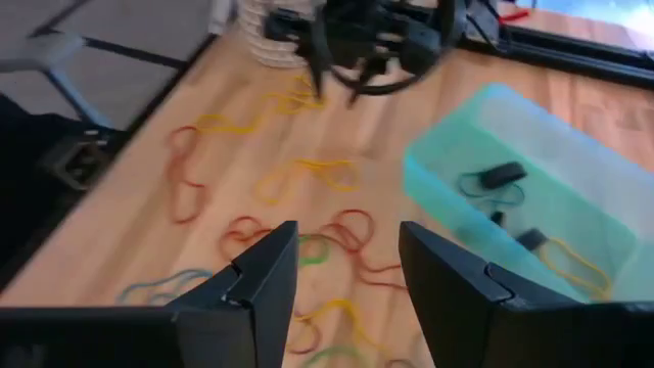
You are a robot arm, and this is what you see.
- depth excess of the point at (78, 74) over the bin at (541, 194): 132 cm
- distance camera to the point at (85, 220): 36 cm
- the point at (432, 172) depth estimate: 42 cm
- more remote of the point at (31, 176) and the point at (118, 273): The point at (31, 176)
